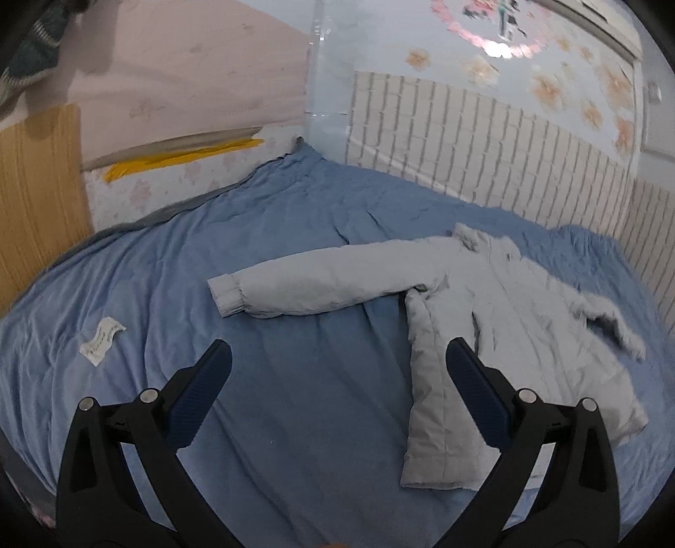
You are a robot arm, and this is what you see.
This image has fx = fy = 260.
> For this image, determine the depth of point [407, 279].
48.9 cm
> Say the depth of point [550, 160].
114.8 cm
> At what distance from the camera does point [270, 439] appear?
24.5 cm
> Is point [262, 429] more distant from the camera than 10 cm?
yep
